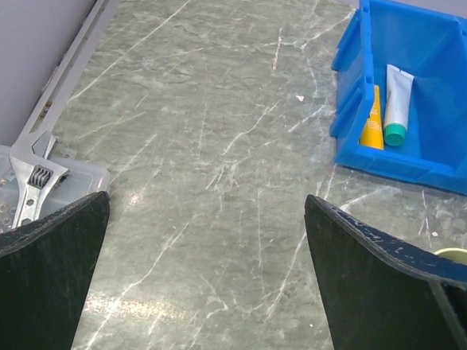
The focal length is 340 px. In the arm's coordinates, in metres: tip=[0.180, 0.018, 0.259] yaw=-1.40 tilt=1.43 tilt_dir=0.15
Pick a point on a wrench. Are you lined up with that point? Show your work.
Wrench: at (30, 195)
Going straight down, the gripper lands at: (179, 299)
Error right in the image ≈ -0.158 m
Error up in the image ≈ 0.084 m
Image right, in the arm's axes = (cos(yaw), sin(yaw)) = (cos(-1.40), sin(-1.40)) = (0.170, -0.985)
Image up, in the arm's axes = (-sin(yaw), cos(yaw)) = (0.985, 0.170)
Move = error right × image right + error up × image up = -0.158 × (0.170, -0.985) + 0.084 × (0.985, 0.170) = (0.056, 0.170) m
Goal = tip + move = (0.180, 0.018) + (0.056, 0.170) = (0.236, 0.188) m
Length of the move = √(0.056² + 0.170²) = 0.179 m
Lined up (within 0.02 m)? 0.179 ≥ 0.02, so no
